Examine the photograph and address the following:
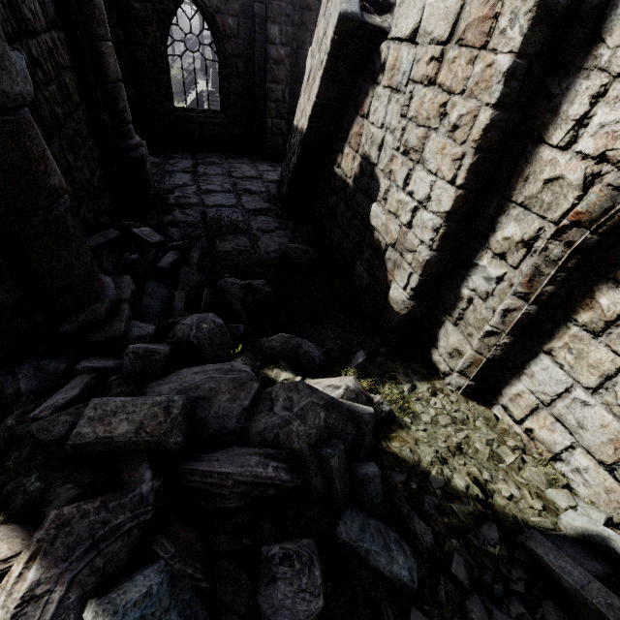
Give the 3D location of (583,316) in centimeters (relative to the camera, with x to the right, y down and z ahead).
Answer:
(229, 5, 260)

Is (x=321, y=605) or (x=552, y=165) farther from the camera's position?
(x=552, y=165)

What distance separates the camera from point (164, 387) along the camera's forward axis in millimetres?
2434

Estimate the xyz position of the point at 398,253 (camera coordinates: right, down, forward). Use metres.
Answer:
(1.11, -0.71, 3.88)

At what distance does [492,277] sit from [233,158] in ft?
33.5

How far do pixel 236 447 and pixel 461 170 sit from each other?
9.84ft

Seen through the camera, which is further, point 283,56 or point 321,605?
point 283,56

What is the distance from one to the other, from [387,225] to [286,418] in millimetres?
2787

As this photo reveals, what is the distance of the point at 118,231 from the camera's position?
208 inches

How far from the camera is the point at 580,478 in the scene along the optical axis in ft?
9.06

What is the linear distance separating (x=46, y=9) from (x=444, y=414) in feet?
24.6

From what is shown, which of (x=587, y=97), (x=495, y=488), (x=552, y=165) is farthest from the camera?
(x=495, y=488)

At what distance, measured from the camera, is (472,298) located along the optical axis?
3.32 meters

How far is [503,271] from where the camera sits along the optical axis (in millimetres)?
2945

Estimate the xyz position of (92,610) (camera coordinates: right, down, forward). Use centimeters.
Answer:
(-93, 129, 133)

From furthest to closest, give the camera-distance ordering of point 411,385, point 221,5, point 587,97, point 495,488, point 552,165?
point 221,5
point 411,385
point 495,488
point 552,165
point 587,97

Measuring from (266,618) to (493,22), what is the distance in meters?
4.20

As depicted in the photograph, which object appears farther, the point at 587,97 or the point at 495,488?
the point at 495,488

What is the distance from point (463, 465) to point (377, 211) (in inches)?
122

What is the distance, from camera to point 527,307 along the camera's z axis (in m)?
2.79

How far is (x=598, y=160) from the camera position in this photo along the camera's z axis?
216 centimetres

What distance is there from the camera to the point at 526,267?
270 centimetres

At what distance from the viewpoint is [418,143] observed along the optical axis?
331 cm
